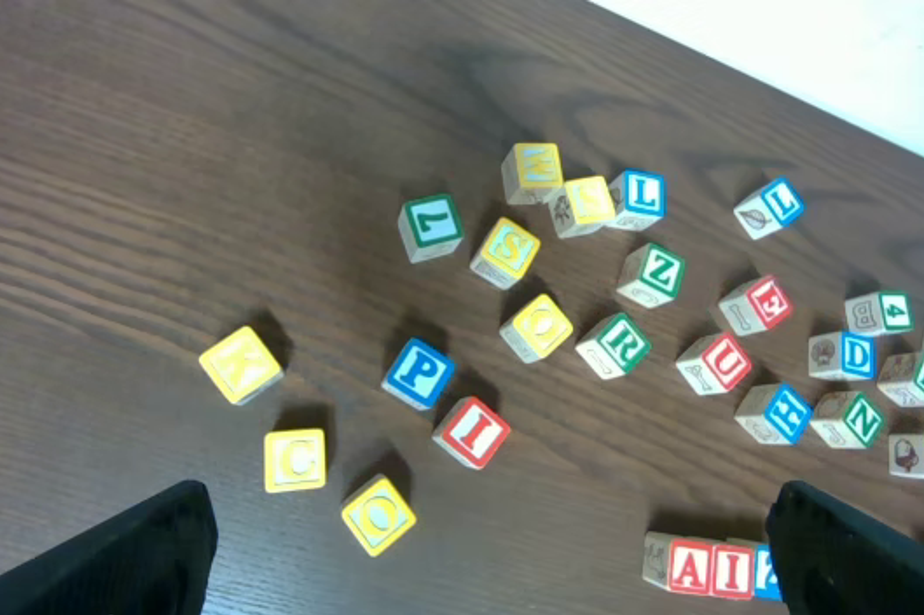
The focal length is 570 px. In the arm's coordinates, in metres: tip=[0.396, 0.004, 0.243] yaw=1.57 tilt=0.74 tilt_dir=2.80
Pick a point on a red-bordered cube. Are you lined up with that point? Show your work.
Red-bordered cube: at (472, 430)
Going straight down, the gripper lands at: (359, 469)
Error right in the image: about 0.059 m
Error up in the image: about 0.022 m
Image right, in the arm's axes = (cos(yaw), sin(yaw)) = (cos(1.57), sin(1.57)) = (0.001, 1.000)
Image up, in the arm's axes = (-sin(yaw), cos(yaw)) = (-1.000, 0.001)
Move = error right * image right + error up * image up = 0.059 * (0.001, 1.000) + 0.022 * (-1.000, 0.001) = (-0.022, 0.059) m
New position = tip + move = (0.396, 0.004) + (-0.022, 0.059) = (0.374, 0.063) m
Distance to move = sqrt((-0.022)^2 + 0.059^2) = 0.063 m
Lined up (within 0.02 m)? 0.063 >= 0.02, so no
